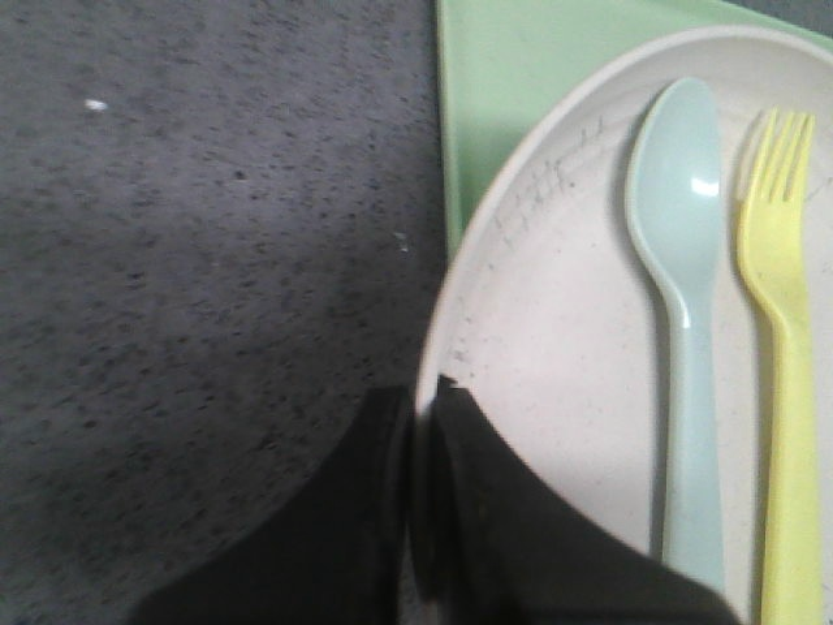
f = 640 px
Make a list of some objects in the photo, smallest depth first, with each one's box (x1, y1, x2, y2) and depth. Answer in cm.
light blue spoon: [625, 78, 725, 591]; 16.7 cm
yellow fork: [738, 109, 823, 625]; 18.0 cm
green cutting board: [437, 0, 833, 255]; 28.0 cm

